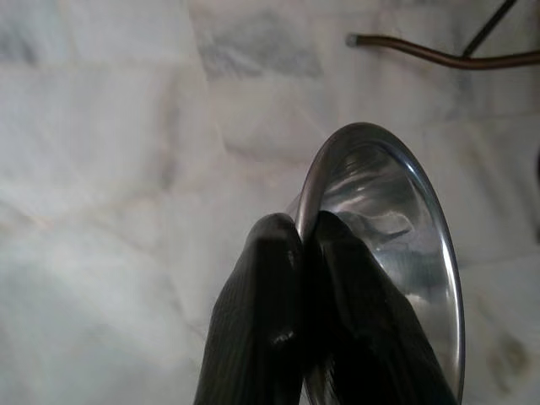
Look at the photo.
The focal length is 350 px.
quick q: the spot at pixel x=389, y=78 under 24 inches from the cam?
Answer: Nope
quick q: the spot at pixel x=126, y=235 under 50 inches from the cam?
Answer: Yep
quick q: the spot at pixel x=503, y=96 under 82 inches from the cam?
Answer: Yep
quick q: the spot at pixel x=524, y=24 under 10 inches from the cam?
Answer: Nope
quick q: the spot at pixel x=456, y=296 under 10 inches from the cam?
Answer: Yep
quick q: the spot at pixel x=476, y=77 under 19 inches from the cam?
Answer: Nope
